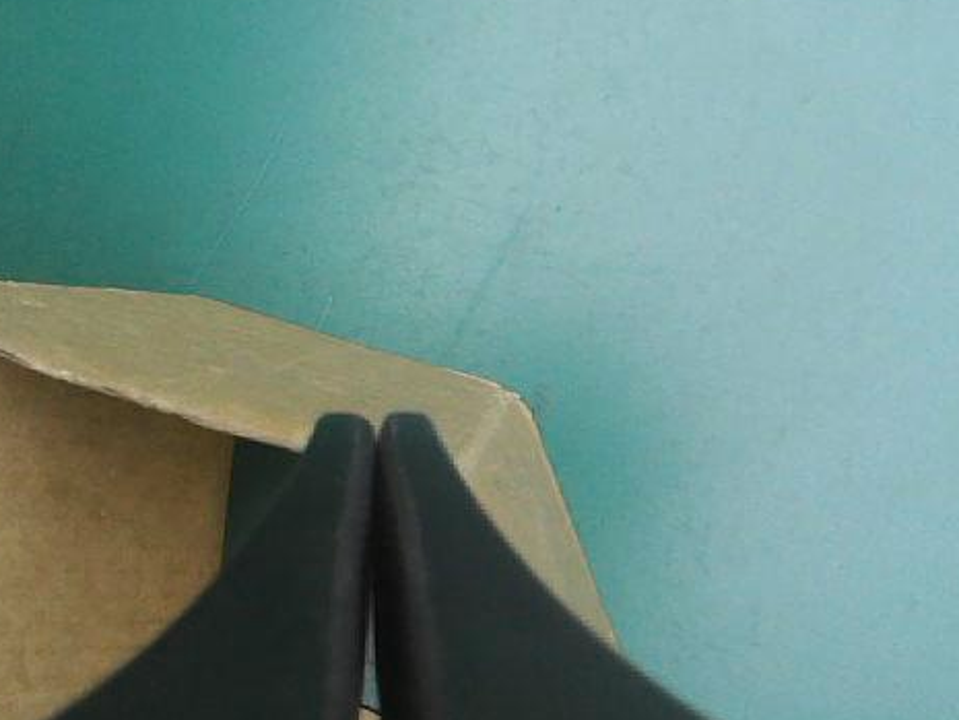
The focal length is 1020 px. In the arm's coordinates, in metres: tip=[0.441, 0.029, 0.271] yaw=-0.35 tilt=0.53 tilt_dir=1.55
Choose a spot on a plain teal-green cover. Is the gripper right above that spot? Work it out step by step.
Plain teal-green cover: at (597, 91)
Spot straight below the gripper: (480, 411)
Error right in the image: about 0.035 m
Error up in the image: about 0.100 m
Image right, in the arm's axes = (cos(yaw), sin(yaw)) = (cos(-0.35), sin(-0.35)) = (0.939, -0.343)
Image up, in the arm's axes = (-sin(yaw), cos(yaw)) = (0.343, 0.939)
Move = error right * image right + error up * image up = 0.035 * (0.939, -0.343) + 0.100 * (0.343, 0.939) = (0.067, 0.082) m
New position = tip + move = (0.441, 0.029) + (0.067, 0.082) = (0.508, 0.111) m
Distance to move = sqrt(0.067^2 + 0.082^2) = 0.106 m
Lined up (within 0.02 m)? 0.106 >= 0.02, so no
